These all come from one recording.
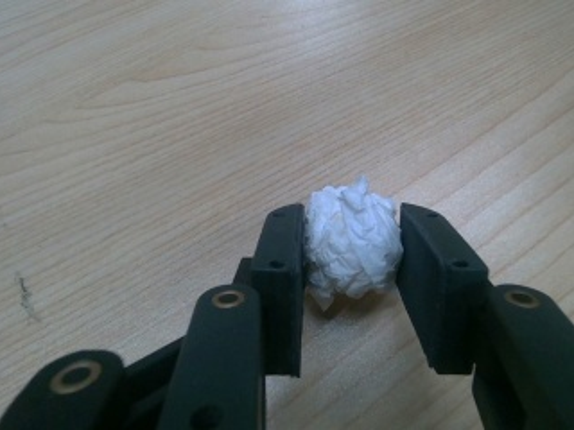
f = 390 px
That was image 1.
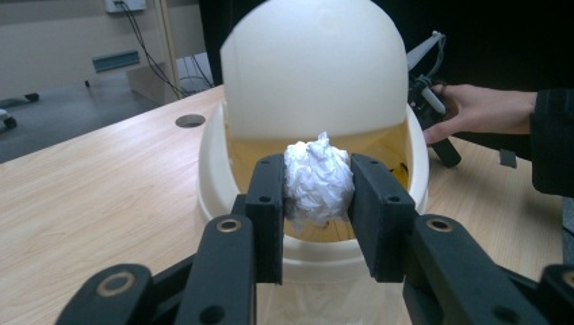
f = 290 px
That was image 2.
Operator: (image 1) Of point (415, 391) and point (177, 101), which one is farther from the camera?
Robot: Looks like point (177, 101).
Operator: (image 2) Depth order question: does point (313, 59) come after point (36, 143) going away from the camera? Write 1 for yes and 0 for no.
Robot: 0
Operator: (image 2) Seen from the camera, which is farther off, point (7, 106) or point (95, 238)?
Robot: It's point (7, 106).
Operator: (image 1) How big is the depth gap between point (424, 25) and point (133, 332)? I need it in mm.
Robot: It's 46 millimetres farther away.
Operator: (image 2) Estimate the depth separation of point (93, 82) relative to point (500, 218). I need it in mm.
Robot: 1747 millimetres, approximately.
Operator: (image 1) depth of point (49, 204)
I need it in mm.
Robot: Roughly 145 millimetres.
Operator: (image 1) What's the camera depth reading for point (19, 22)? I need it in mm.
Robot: 189 millimetres.
